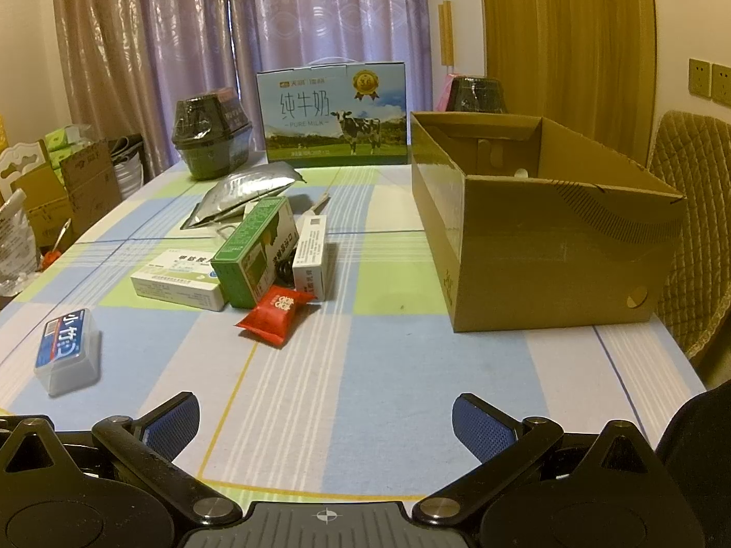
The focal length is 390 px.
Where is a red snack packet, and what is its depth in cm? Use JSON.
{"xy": [275, 315], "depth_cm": 31.0}
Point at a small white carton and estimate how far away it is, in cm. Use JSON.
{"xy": [310, 255], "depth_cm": 34.7}
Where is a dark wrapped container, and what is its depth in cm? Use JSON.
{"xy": [209, 135], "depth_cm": 64.7}
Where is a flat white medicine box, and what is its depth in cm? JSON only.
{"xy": [177, 285], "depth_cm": 35.4}
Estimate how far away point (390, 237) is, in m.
0.45
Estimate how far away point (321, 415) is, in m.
0.24
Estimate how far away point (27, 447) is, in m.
0.06
